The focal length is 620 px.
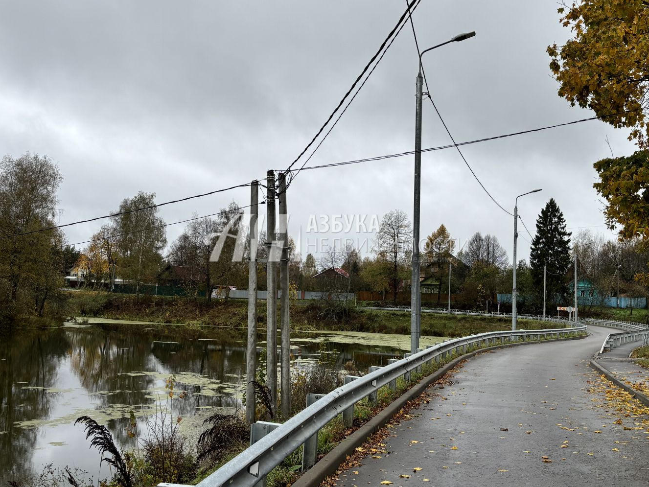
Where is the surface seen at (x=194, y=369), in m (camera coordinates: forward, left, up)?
(26.32, 5.51, -5.34)

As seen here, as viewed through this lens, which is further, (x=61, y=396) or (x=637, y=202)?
(x=61, y=396)

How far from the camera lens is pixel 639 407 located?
11.8 metres

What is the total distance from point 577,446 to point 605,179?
14.1 ft

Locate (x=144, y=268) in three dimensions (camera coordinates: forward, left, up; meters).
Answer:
(74.07, 21.38, -2.97)

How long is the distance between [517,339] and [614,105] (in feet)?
86.6

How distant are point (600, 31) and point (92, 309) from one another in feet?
222

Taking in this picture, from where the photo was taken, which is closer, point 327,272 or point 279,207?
point 279,207

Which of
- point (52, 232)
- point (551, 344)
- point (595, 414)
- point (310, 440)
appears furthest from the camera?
point (52, 232)

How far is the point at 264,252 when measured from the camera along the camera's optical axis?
1629cm

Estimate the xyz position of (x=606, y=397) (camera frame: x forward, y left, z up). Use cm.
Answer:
(1320, -606, -331)

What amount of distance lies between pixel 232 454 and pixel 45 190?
46.8m

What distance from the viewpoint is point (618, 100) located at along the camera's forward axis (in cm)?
978

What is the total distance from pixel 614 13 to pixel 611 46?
1.98ft

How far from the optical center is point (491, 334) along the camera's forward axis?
29651mm

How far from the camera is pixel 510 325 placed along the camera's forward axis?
6153cm

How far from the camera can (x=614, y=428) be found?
957cm

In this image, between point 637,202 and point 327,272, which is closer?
point 637,202

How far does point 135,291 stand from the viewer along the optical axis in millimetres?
79713

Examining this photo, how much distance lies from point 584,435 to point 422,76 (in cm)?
1063

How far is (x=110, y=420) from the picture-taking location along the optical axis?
15.3 m

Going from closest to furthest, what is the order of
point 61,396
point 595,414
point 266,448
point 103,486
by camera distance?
point 266,448 < point 103,486 < point 595,414 < point 61,396

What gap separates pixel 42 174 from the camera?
165 feet
